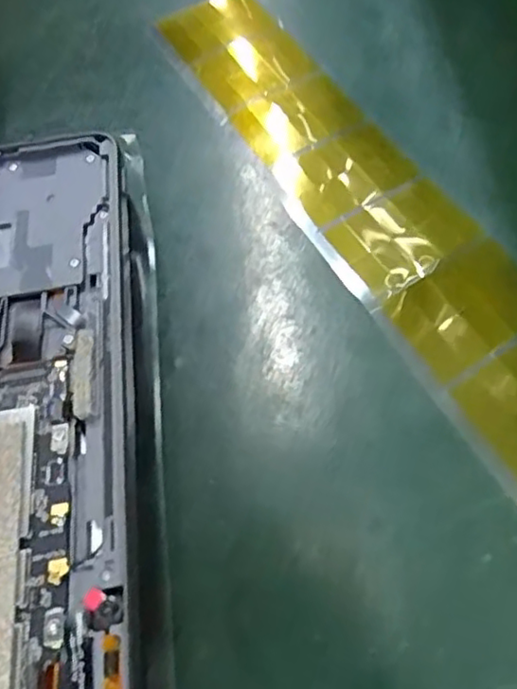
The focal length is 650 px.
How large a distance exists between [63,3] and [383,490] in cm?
24.8

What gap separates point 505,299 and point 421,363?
34 mm

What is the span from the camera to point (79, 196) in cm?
18.6

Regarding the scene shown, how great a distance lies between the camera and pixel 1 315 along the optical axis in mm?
173

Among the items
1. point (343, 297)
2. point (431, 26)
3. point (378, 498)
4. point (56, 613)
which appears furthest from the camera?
point (431, 26)

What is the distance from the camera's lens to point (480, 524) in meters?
0.158

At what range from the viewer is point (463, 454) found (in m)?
0.167

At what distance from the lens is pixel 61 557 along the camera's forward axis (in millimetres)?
144

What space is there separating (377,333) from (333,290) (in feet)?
0.064

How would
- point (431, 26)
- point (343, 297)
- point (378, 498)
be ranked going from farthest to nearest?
point (431, 26) > point (343, 297) > point (378, 498)

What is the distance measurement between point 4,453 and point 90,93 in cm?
15.6

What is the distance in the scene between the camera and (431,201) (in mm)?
206

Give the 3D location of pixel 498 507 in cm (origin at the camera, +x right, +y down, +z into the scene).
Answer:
(6.0, 4.0, 16.0)

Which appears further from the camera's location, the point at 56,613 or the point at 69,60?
the point at 69,60

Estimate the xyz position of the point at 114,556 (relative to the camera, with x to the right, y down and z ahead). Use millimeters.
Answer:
(-28, 42, 139)

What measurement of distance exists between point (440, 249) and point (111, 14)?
17.9cm

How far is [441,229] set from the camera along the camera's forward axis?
0.198 m

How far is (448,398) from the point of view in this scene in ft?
0.563

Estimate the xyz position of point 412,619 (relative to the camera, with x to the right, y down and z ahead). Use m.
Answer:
(0.036, 0.062, 0.152)

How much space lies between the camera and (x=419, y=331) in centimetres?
18.5

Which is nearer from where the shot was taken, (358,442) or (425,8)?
(358,442)

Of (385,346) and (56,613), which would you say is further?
(385,346)

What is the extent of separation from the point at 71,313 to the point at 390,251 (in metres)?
0.094
